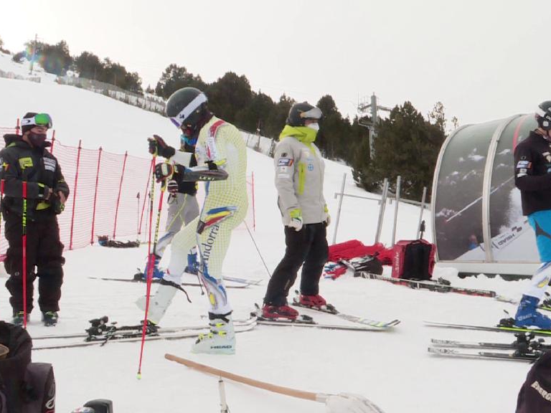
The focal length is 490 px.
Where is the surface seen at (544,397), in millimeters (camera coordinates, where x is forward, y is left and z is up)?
(1955, -1090, -776)

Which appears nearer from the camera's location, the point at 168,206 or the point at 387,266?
the point at 168,206

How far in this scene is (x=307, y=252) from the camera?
16.6 ft

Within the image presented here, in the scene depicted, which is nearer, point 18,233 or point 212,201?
point 212,201

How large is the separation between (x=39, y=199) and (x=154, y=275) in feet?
7.97

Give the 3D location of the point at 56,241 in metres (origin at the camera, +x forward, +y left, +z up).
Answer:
(4.72, 2.04, -0.32)

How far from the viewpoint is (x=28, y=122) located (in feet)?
15.1

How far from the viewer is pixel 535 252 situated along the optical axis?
298 inches

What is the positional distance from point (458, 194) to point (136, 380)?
7.30 metres

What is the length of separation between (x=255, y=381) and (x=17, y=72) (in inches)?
2309

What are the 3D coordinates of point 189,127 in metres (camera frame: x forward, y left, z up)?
(3.88, 0.66, 0.61)

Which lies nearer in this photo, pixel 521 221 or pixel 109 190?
pixel 521 221

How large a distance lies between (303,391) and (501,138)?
296 inches

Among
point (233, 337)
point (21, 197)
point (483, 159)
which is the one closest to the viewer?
point (233, 337)

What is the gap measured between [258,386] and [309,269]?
2.74m

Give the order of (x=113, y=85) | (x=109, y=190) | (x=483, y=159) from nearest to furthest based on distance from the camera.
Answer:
(x=483, y=159)
(x=109, y=190)
(x=113, y=85)

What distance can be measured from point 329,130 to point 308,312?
46854 millimetres

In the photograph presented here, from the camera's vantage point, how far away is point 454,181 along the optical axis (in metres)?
9.04

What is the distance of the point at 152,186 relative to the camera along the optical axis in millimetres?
3774

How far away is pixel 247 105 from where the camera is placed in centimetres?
5324

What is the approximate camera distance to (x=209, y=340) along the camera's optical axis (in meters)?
3.65

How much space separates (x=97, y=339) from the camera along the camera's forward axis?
12.7 ft

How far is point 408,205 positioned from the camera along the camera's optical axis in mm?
26984
